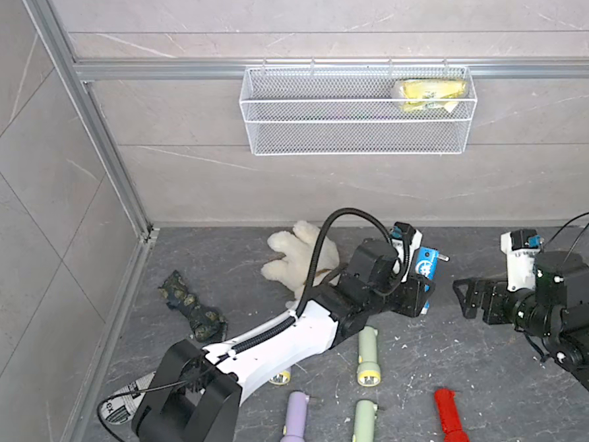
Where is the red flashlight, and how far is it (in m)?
(457, 440), 0.850 m
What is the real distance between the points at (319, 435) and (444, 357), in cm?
30.0
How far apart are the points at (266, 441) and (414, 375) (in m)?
0.312
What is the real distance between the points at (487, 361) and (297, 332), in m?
0.548
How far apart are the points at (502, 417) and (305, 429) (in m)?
0.372
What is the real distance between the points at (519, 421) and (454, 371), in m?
0.150
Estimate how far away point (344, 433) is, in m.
0.893
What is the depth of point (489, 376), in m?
0.969
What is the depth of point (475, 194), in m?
1.201
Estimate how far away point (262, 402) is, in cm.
93.4
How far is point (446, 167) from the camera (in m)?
1.131
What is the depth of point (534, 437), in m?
0.888
